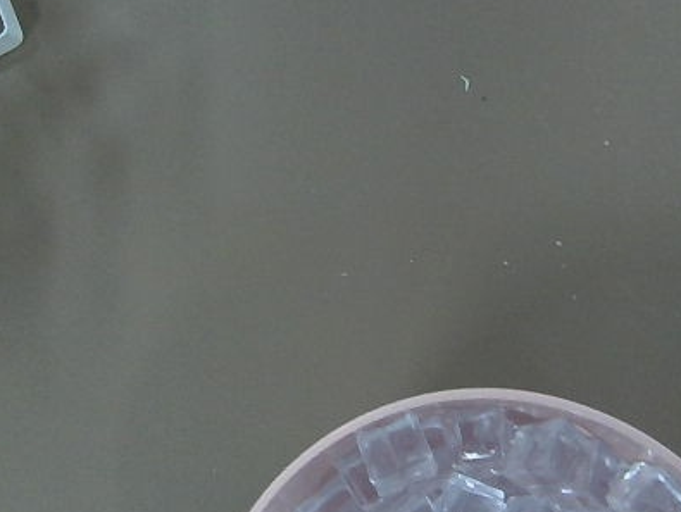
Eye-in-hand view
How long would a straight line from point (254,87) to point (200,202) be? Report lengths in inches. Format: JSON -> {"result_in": 2.4}
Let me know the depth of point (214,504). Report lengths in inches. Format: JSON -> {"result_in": 14.9}
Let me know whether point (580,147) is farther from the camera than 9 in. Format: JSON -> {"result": true}
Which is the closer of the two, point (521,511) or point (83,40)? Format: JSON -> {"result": "point (521,511)"}
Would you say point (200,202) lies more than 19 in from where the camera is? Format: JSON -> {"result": false}
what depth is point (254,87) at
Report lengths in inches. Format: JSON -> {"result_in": 15.3}
